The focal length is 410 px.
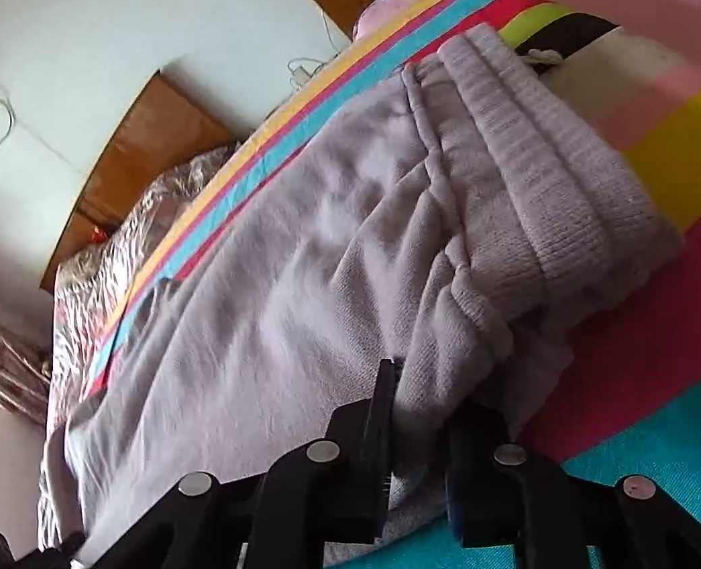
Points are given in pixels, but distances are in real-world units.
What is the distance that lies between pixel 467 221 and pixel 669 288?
65 millimetres

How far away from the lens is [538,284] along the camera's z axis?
0.096m

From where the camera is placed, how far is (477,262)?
105 mm

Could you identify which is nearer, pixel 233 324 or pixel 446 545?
pixel 446 545

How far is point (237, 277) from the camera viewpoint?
23.4 centimetres

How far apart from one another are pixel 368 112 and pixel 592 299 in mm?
147

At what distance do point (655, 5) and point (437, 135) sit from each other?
1.162 ft

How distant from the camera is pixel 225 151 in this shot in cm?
152.0

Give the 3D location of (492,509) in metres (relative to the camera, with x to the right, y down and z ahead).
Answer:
(0.024, 0.042, 0.066)

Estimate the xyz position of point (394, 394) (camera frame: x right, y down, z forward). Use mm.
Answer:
(11, 28, 102)

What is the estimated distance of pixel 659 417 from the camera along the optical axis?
0.083 meters

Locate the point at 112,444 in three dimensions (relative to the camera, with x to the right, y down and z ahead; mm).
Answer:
(-231, 149, 326)

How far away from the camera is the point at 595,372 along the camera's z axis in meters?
0.103

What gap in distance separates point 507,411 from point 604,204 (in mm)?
63

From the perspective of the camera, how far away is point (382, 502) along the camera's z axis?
0.235ft

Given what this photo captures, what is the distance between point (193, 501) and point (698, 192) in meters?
0.162

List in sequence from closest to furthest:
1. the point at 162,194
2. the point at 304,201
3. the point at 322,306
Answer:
the point at 322,306 → the point at 304,201 → the point at 162,194

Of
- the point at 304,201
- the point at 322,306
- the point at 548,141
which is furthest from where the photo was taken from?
the point at 304,201

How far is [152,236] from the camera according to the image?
134.7 cm

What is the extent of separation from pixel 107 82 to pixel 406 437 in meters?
1.842

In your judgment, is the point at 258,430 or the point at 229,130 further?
the point at 229,130

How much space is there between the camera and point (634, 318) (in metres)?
0.100

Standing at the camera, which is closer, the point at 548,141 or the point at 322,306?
the point at 548,141
